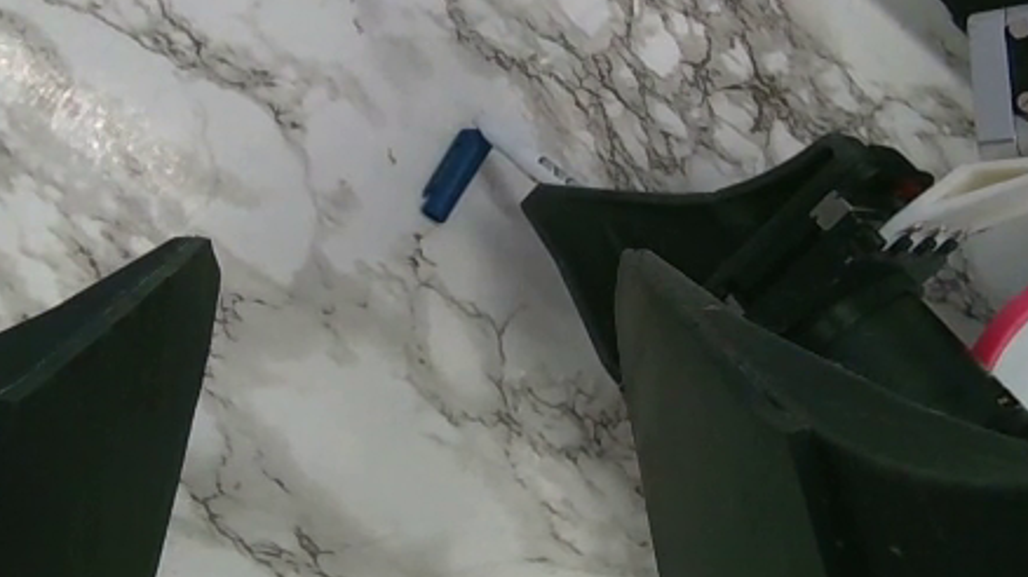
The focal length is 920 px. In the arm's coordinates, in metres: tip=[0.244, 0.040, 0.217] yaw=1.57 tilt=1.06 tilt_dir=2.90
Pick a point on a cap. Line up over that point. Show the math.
Cap: pixel (454, 172)
Where the gripper would land: (206, 275)
Offset right in the image ≈ 0.095 m
Offset up in the image ≈ 0.042 m
Image right, in the arm's axes = (cos(yaw), sin(yaw)) = (cos(1.57), sin(1.57)) = (0.001, 1.000)
Image up, in the arm's axes = (-sin(yaw), cos(yaw)) = (-1.000, 0.001)
Move = offset right * image right + offset up * image up = 0.095 * (0.001, 1.000) + 0.042 * (-1.000, 0.001) = (-0.042, 0.095) m
New position = tip + move = (0.244, 0.040) + (-0.042, 0.095) = (0.202, 0.135) m
Distance to move = sqrt((-0.042)^2 + 0.095^2) = 0.104 m
Lined up before moving (within 0.02 m)? 0.104 >= 0.02, so no
